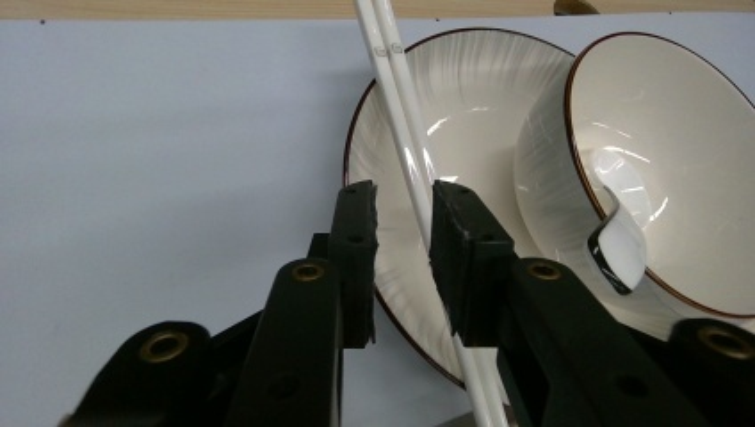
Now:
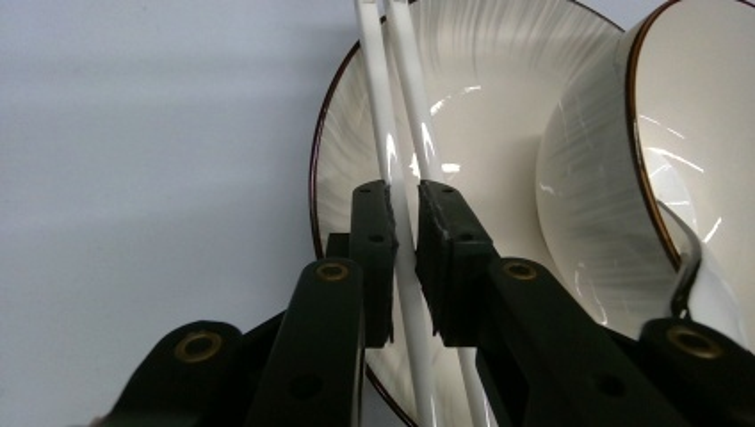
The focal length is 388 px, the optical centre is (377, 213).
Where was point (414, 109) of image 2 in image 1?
[414, 132]
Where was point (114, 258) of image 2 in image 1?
[198, 259]
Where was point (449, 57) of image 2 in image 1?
[440, 89]
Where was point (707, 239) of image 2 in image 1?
[657, 214]
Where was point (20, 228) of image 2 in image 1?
[130, 240]
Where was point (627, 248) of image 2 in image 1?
[577, 217]
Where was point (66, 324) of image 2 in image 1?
[169, 309]
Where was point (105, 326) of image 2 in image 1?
[196, 310]
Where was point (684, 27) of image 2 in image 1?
[612, 57]
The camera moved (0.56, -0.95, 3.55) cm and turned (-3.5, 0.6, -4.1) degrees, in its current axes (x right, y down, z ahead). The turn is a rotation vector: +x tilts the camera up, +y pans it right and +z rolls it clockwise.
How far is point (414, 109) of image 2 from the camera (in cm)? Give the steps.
In image 1: (414, 132)
Lens distortion: small
Corrected for the turn = (414, 132) rotated by (3.5, -0.6, 4.1) degrees = (417, 110)
Disparity in x = 417 − 414 = 3 px, too small to triangulate
Depth by eye ≈ 11.3 cm
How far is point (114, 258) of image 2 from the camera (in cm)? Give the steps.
In image 1: (198, 259)
Lens distortion: small
Corrected for the turn = (198, 259) rotated by (3.5, -0.6, 4.1) degrees = (192, 222)
Disparity in x = 192 − 114 = 78 px
Pixels from centre = 192 − 377 = -185 px
Depth = (focal length × move right − pixels from centre × move ahead) / disparity = (388 × 0.56 − (-185) × 3.55) / 78 = (217.28 − (-656.75)) / 78 = 874.03 / 78 = 11.2 cm
